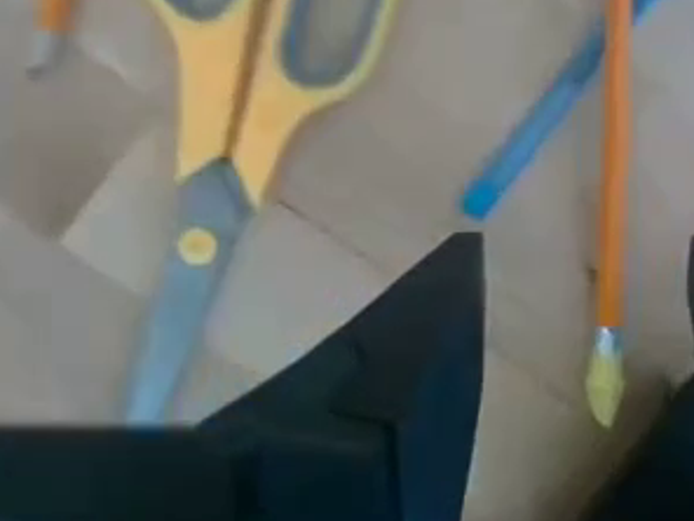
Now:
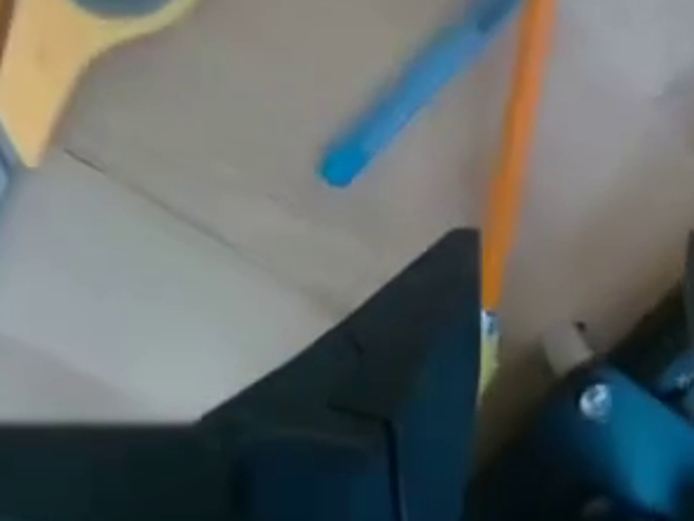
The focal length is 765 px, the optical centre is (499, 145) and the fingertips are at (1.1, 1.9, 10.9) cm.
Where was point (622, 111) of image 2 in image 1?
out of view
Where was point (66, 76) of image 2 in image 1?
[281, 134]
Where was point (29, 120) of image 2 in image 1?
[255, 170]
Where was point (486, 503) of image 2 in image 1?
[618, 516]
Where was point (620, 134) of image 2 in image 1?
out of view
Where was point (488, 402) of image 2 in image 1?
[621, 415]
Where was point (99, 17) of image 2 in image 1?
[304, 89]
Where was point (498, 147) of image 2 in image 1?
[601, 183]
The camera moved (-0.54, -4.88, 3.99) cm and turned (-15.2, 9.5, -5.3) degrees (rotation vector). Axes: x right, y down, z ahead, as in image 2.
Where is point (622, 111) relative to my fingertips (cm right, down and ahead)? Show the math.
Same point in image 1: out of view, so can't triangulate
Depth by eye ~ 19.3 cm
Right of the camera = (x - centre x) * depth / focal length = (622 - 499) * 19.3 / 765 = 3.1 cm
Down from the camera = (y - centre y) * depth / focal length = (111 - 145) * 19.3 / 765 = -0.9 cm
From the fingertips = (right, down, depth) - fingertips = (3.1, -0.9, 19.3) - (1.1, 1.9, 10.9) = (2.0, -2.8, 8.4) cm
Between the fingers? no
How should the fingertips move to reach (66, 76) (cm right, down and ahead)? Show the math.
Same point in image 1: (281, 134)
Lens distortion: small
With the camera's turn undone = (281, 134) rotated by (15.2, -9.5, 5.3) degrees = (134, -112)
Shift in y = -112 - 76 = -188 px
Pixels from centre = -112 - 145 = -257 px
Depth = (focal length * move down - pixels from centre * move ahead) / shift = (765 * (-4.88) - (-257) * 3.99) / (-188) = (-3733.2 - (-1025.43)) / (-188) = -2707.77 / (-188) = 14.4 cm
Right of the camera = (x - centre x) * depth / focal length = (66 - 499) * 14.4 / 765 = -8.2 cm
Down from the camera = (y - centre y) * depth / focal length = (76 - 145) * 14.4 / 765 = -1.3 cm
From the fingertips = (right, down, depth) - fingertips = (-8.2, -1.3, 14.4) - (1.1, 1.9, 10.9) = (-9.3, -3.2, 3.5) cm
Between the fingers? no
